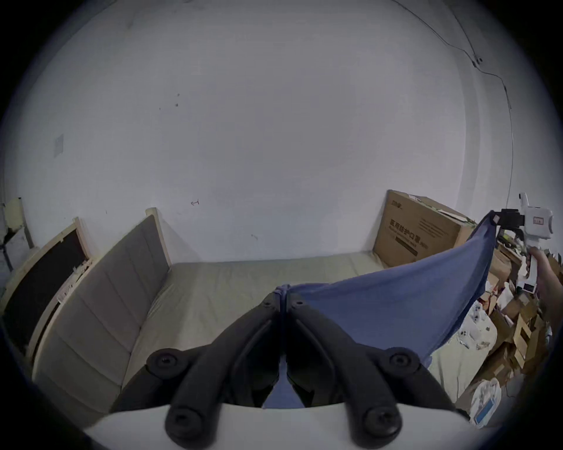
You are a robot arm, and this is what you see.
Query: I need to know: is the point at (417, 249) over 200 centimetres from the camera? (yes/no)
Result: No.
Query: How much distance separates the camera from the point at (389, 218)? No need to be exact. Spell it out.
Result: One hundred five centimetres.
Query: Is the point at (422, 166) further away from the camera than the point at (230, 289)? (yes/no)
Result: Yes.
Query: Estimate how far the point at (389, 218) lies from the point at (342, 100) in the physical scene. No need to be exact. Spell it out.
Result: Eighty-six centimetres.
Query: What's the depth to the point at (247, 87)? No need to be exact. Spell it out.
Result: Sixty-four centimetres.
Query: how about the point at (272, 196), is it farther than 200 centimetres from the camera
(yes/no)
Result: No.
Query: What's the camera depth reading for the point at (342, 100)? No need to be exact. Spell it out.
Result: Seventy-three centimetres.
